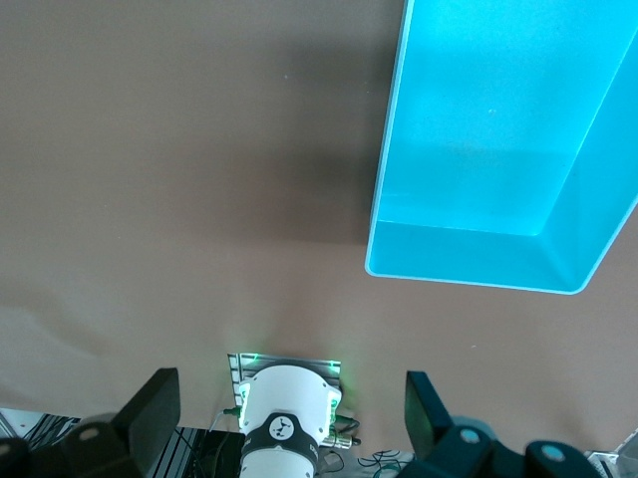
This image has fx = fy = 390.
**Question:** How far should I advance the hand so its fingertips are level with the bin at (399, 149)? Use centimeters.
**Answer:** Approx. 30 centimeters

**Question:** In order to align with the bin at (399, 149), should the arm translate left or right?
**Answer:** Right

